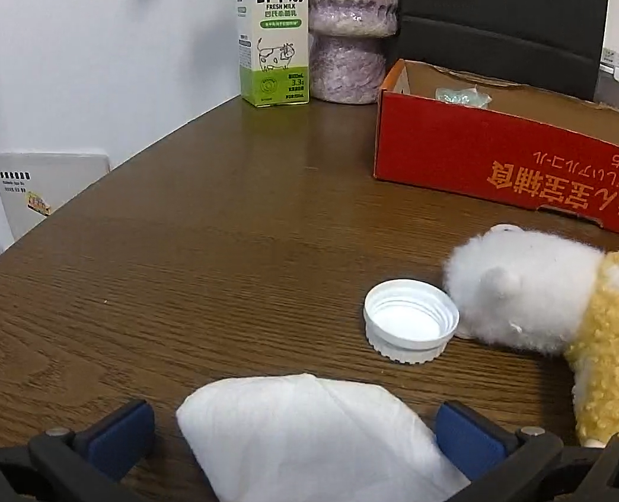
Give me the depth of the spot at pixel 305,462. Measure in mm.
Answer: I'd estimate 123 mm.
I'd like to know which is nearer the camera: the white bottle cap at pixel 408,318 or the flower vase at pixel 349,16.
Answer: Pretty sure it's the white bottle cap.
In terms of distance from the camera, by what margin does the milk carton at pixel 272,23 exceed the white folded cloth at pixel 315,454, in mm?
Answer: It's 359 mm farther away.
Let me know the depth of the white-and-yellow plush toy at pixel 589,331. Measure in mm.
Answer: 145 mm.
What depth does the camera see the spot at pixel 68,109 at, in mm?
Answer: Looks like 813 mm.
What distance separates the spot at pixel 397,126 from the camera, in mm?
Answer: About 312 mm.
